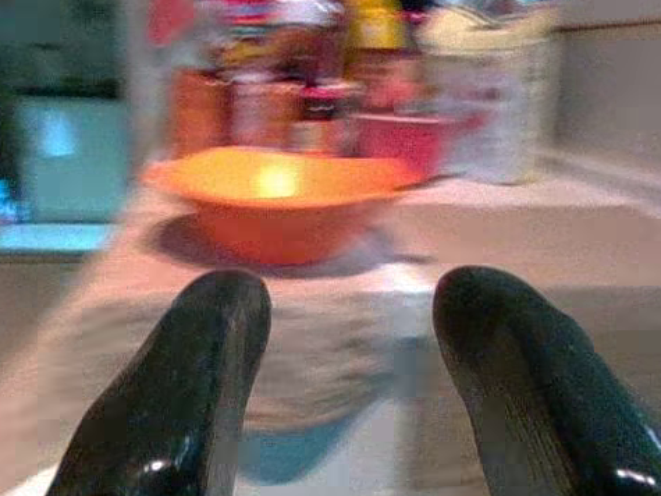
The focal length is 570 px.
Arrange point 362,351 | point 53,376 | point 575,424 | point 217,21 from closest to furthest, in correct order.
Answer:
point 575,424 → point 53,376 → point 362,351 → point 217,21

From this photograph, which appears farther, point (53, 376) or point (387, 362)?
point (387, 362)

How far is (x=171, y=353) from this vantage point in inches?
2.73

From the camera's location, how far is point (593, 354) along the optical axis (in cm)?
7.2

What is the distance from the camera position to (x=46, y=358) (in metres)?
0.32

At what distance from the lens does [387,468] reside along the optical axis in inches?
16.94

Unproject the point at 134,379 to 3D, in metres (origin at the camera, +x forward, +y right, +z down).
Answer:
(0.066, -0.023, 0.016)

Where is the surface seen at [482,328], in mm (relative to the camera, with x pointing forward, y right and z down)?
(87, 23, 12)

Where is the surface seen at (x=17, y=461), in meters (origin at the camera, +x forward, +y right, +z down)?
(0.301, -0.172, 0.117)

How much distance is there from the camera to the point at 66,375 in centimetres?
31.9

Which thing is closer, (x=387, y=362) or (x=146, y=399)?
(x=146, y=399)

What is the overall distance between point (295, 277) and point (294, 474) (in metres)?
0.15

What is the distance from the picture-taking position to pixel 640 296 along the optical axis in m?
0.41

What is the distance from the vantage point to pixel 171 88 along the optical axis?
0.72 meters

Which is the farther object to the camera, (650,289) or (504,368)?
(650,289)

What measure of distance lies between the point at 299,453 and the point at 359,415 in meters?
0.05

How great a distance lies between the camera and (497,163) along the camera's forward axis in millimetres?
717

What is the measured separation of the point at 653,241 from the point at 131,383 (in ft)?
1.76

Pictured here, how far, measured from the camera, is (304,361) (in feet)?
1.17

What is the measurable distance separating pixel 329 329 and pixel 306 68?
0.47 metres

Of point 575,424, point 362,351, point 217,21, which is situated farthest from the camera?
point 217,21

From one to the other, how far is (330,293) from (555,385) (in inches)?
11.43

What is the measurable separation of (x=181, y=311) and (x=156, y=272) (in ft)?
0.97
